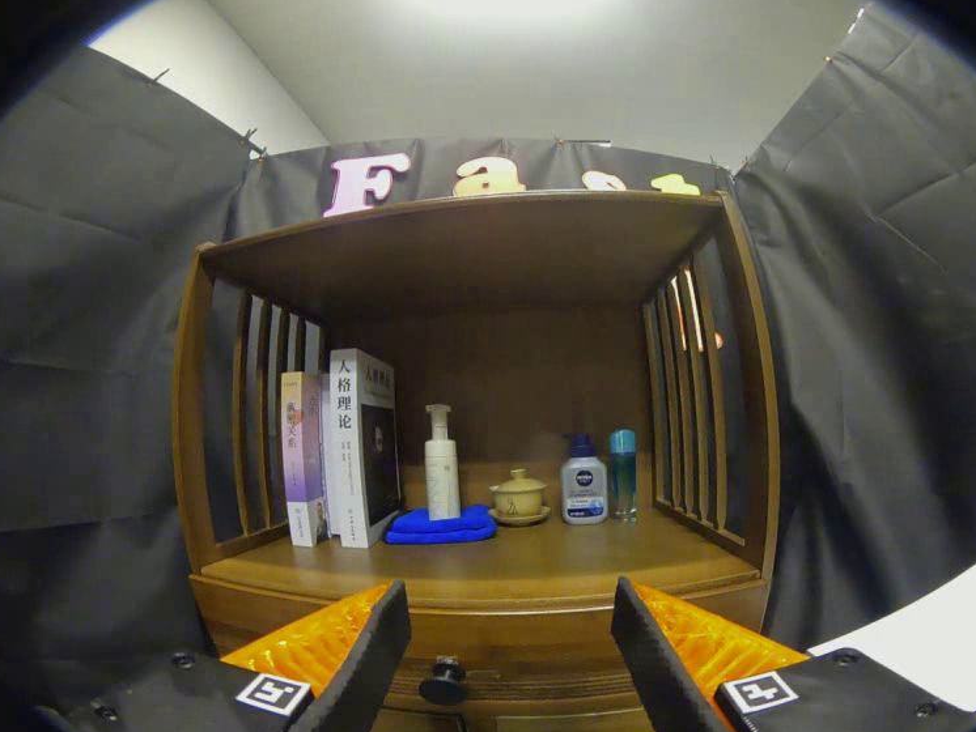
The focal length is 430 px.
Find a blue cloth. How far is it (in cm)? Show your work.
Pixel: (412, 530)
Edge pixels: (389, 529), (494, 521)
Span in pixels = √((494 − 389)² + (529 − 521)²) = 105 px
Actual span ≈ 12.8 cm
Distance from the camera = focal length × actual span ÷ span in pixels = 430 × 12.8 ÷ 105 = 52.4 cm
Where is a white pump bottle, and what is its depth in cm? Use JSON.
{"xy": [441, 449], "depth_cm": 56.1}
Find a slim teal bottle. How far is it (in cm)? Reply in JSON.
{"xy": [622, 442], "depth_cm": 56.7}
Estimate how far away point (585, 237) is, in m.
0.418
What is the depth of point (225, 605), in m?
0.305
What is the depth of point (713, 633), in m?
0.100
